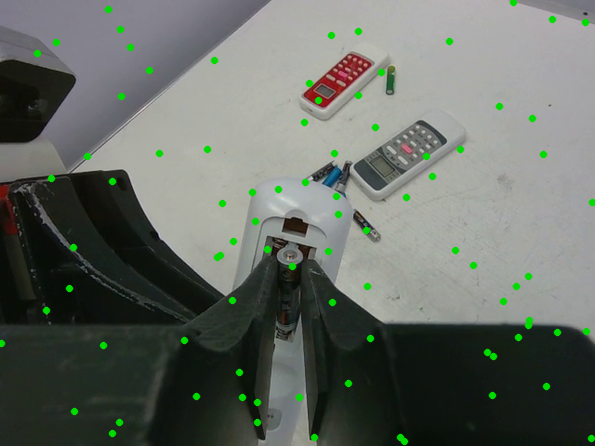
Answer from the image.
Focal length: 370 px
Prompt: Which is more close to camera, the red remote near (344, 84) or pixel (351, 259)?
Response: pixel (351, 259)

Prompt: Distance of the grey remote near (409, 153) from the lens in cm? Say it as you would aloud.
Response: forty-one centimetres

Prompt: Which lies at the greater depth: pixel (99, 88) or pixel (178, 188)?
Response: pixel (99, 88)

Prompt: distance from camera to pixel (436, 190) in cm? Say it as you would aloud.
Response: forty centimetres

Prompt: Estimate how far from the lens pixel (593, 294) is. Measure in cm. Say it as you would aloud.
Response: thirty-two centimetres

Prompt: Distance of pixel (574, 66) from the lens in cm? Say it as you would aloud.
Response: forty-three centimetres

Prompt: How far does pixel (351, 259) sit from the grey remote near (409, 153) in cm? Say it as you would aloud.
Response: fourteen centimetres

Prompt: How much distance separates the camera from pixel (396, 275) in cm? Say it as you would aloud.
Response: thirty-seven centimetres

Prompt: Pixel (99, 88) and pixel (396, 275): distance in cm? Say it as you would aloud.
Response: fifty-three centimetres

